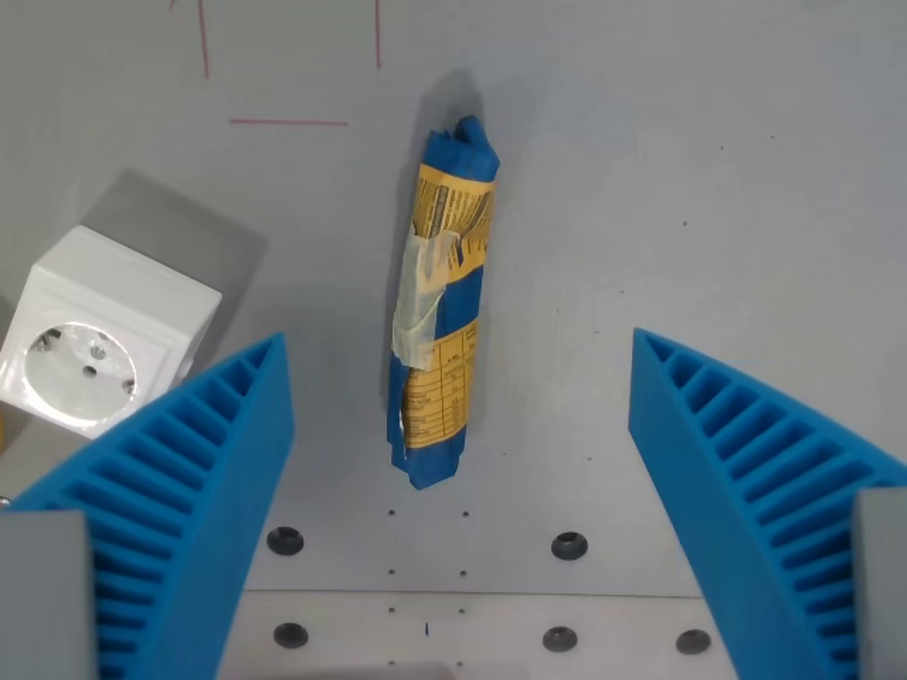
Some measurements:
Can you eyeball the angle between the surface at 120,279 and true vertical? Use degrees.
approximately 4°
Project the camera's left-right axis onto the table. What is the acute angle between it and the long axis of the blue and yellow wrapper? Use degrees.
approximately 84°
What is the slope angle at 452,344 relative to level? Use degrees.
approximately 45°
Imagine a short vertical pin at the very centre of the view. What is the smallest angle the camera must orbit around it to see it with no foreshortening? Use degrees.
approximately 65°
